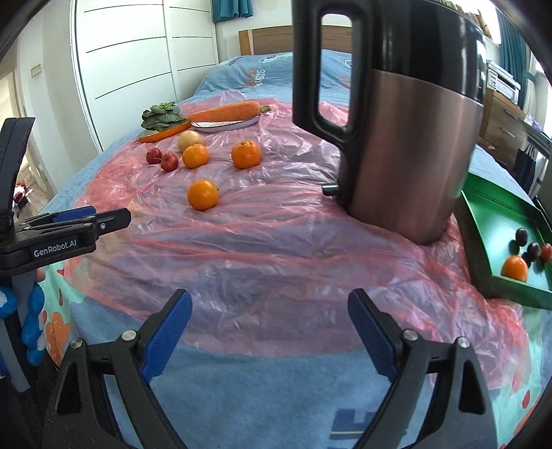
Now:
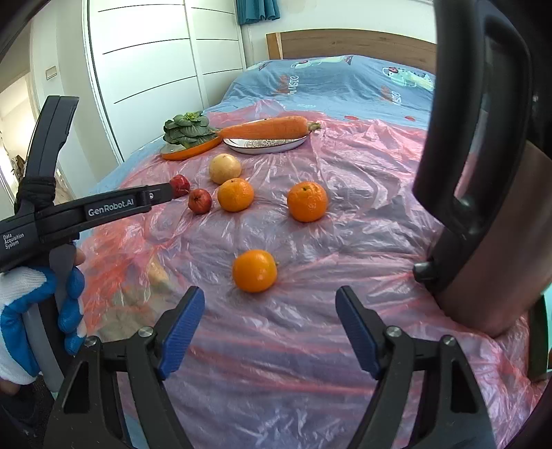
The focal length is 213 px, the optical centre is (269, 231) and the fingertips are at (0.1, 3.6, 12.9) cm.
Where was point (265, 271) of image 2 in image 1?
[208, 192]
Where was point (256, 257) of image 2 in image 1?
[203, 183]
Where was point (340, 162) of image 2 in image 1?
[279, 131]
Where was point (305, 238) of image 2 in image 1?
[241, 176]
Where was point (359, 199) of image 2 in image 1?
[287, 151]
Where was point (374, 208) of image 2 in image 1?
[297, 155]
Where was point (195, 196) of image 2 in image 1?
[165, 157]
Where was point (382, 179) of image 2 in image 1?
[309, 138]
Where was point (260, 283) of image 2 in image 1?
[205, 199]
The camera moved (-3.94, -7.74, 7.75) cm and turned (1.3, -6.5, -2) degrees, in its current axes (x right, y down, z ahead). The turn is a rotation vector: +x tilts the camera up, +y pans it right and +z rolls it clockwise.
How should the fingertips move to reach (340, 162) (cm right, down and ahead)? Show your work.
Match in image 1: (279, 131)
Lens distortion: too large to triangulate
Depth ≈ 29.4 cm
Right of the camera ≈ 10.7 cm
Down from the camera ≈ -10.3 cm
Offset = (right, down, depth) - fingertips = (10.7, -10.3, 29.4) - (0.1, 3.6, 12.9) = (10.6, -13.9, 16.5) cm
Between the fingers? no
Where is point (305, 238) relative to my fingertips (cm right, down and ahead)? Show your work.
Match in image 1: (241, 176)
Lens distortion: small
Corrected for the turn = (241, 176) rotated by (-1.3, 6.5, 2) degrees = (267, 181)
Shift in y = 181 - 238 = -57 px
Pixels from centre = 181 - 231 = -50 px
Depth = (focal length × move down - pixels from centre × move ahead) / shift = (213 × (-7.74) - (-50) × 7.75) / (-57) = (-1648.62 - (-387.5)) / (-57) = -1261.12 / (-57) = 22.1 cm
Right of the camera = (x - centre x) × depth / focal length = (305 - 269) × 22.1 / 213 = 3.7 cm
Down from the camera = (y - centre y) × depth / focal length = (238 - 231) × 22.1 / 213 = 0.7 cm
Offset = (right, down, depth) - fingertips = (3.7, 0.7, 22.1) - (0.1, 3.6, 12.9) = (3.6, -2.9, 9.2) cm
Between the fingers? no
